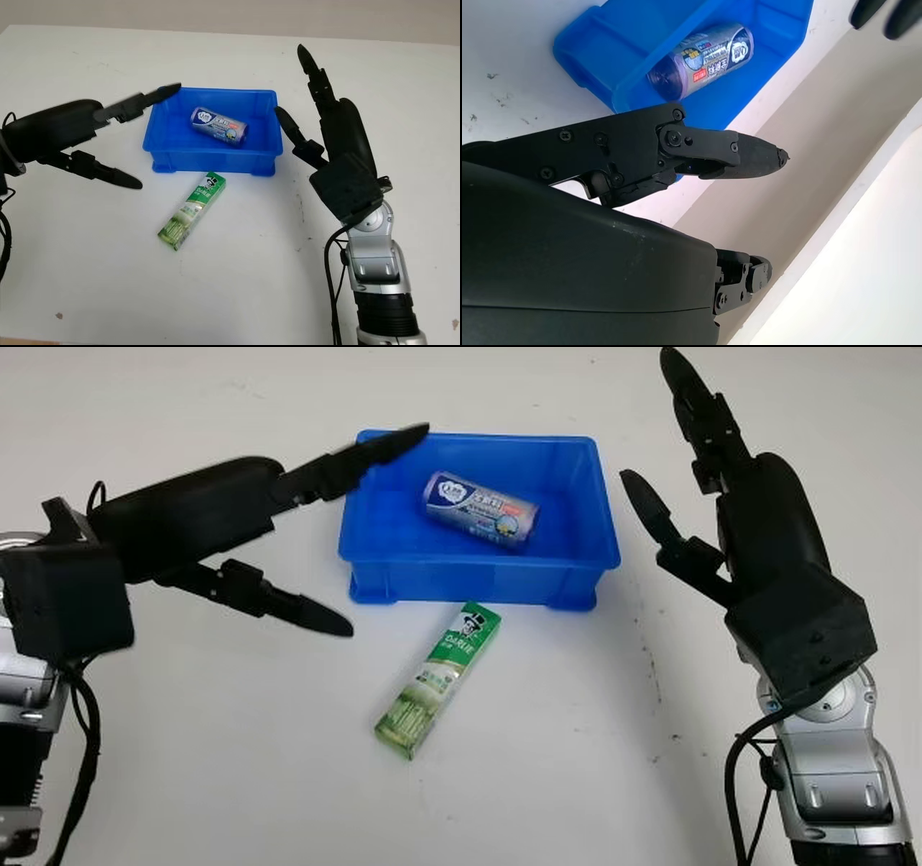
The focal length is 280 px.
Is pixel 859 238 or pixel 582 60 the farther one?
pixel 859 238

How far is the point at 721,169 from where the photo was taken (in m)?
0.10

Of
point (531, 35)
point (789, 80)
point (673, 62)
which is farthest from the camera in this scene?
point (789, 80)

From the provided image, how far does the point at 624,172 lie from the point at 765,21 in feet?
1.01

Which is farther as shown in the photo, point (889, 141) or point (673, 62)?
point (889, 141)

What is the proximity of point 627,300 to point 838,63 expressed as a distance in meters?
0.78

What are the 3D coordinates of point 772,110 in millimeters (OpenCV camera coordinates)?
(173, -145, 651)

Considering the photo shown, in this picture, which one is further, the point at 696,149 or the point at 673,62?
the point at 673,62

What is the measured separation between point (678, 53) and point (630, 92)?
0.213 ft

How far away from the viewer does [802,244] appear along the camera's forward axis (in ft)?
2.17

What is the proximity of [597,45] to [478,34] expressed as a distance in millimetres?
62

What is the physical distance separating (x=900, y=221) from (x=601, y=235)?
0.77 m

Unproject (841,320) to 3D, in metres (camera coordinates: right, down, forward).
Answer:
(0.328, 0.335, 0.638)

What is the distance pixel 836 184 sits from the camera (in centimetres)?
67.6

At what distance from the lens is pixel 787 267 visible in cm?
60.5

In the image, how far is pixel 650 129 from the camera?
85 mm

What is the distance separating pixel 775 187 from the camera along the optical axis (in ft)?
2.25

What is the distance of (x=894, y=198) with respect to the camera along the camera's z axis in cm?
64.9

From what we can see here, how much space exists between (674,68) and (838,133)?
1.884 ft

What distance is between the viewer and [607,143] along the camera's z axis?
78 mm

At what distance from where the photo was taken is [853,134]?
685mm

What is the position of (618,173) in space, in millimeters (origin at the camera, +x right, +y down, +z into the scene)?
(-22, 0, 80)

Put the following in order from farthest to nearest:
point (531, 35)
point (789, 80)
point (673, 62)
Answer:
1. point (789, 80)
2. point (673, 62)
3. point (531, 35)
